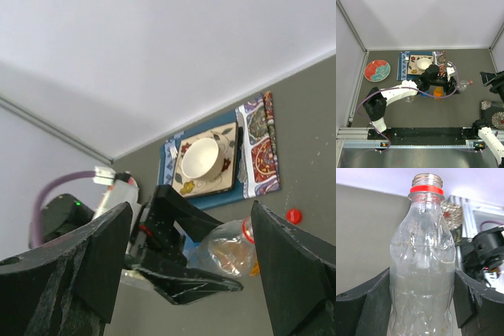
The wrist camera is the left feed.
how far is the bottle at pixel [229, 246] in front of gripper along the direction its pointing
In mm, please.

~41mm.

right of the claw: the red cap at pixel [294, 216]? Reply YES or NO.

YES.

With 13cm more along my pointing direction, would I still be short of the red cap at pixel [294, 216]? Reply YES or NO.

YES.

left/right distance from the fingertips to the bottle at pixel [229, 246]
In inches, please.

Right 1.4in.

